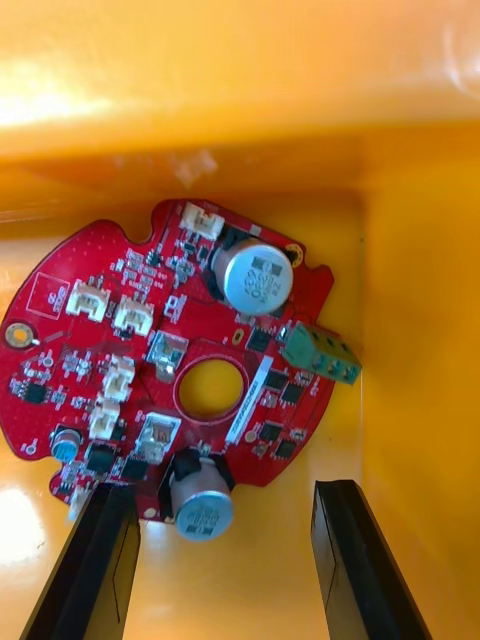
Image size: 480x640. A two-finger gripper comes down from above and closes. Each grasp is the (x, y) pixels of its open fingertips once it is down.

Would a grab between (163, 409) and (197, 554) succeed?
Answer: Yes

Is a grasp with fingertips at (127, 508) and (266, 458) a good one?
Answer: Yes

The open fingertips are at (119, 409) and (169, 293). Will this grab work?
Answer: No

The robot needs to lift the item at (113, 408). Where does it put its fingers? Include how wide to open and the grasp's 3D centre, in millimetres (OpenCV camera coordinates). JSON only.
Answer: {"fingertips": [[52, 378], [164, 407]], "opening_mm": 29, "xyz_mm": [-30, 21, 99]}

